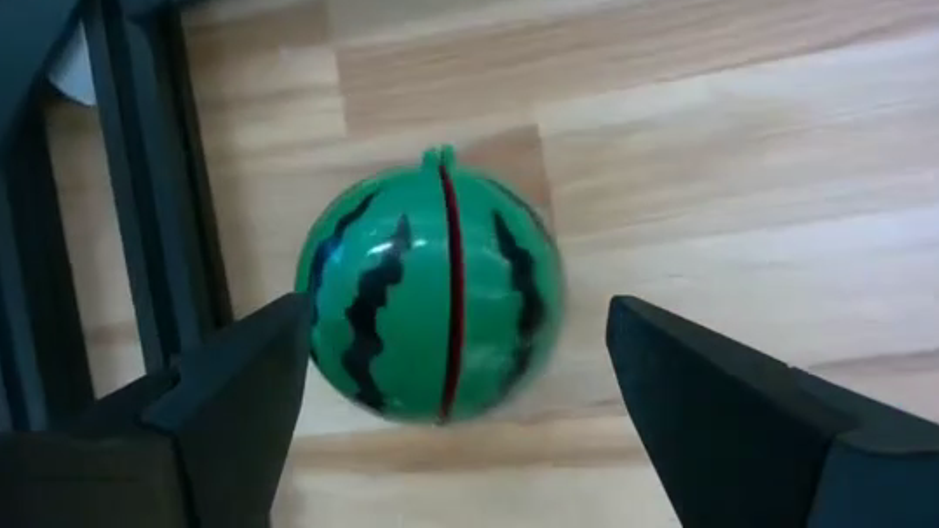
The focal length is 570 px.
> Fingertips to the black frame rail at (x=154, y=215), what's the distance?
10.1 centimetres
